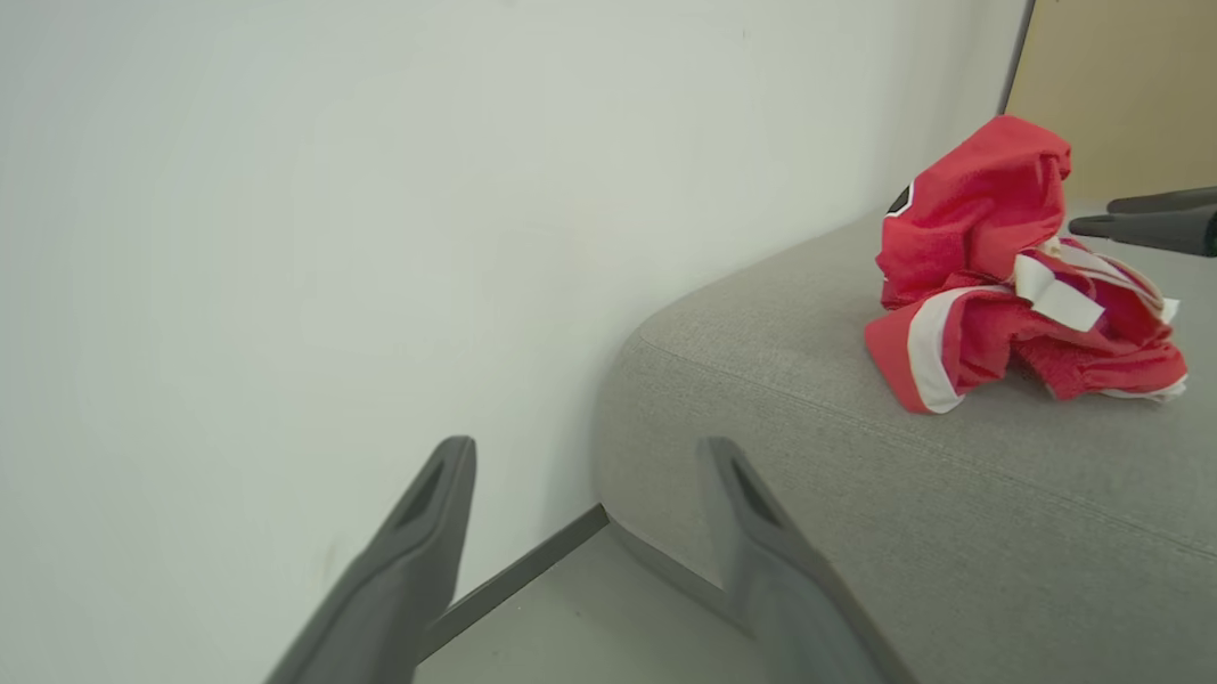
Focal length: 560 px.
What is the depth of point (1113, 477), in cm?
34.0
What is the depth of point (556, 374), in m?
0.61
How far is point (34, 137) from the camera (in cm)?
26.1
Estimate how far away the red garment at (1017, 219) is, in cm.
38.6
